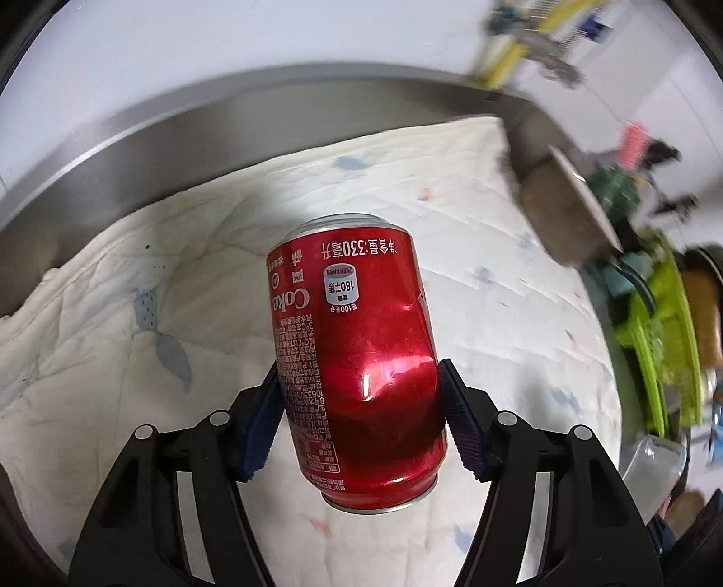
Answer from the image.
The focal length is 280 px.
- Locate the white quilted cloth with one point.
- column 136, row 325
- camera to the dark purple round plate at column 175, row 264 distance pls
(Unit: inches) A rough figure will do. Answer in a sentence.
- This photo doesn't show any dark purple round plate.
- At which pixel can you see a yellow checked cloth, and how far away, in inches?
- This photo doesn't show any yellow checked cloth.
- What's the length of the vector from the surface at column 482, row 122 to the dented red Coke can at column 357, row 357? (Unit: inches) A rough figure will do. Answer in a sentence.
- That's roughly 14 in.
